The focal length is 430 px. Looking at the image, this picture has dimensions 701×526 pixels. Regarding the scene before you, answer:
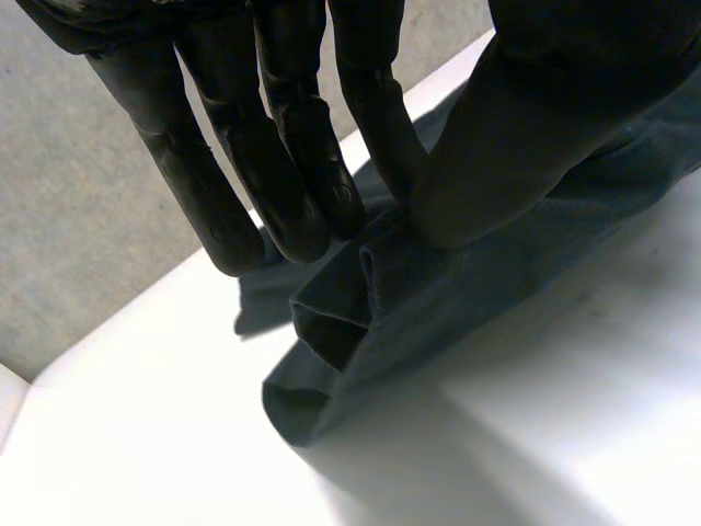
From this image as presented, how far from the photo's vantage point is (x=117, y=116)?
0.685 meters

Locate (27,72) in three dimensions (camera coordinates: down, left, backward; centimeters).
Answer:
(-28.1, 46.9, -61.8)

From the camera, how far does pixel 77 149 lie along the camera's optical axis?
2.215 feet

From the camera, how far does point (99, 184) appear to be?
704 millimetres

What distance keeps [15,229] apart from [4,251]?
0.130 feet

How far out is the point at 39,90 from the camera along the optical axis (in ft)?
2.067

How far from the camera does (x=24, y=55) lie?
23.99 inches

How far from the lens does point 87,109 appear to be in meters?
0.664

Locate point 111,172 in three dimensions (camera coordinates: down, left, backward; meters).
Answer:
(-0.156, 0.398, -0.707)

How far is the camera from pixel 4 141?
2.070 ft

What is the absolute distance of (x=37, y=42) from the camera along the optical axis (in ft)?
2.001

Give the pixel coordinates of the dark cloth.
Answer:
[439, 307]
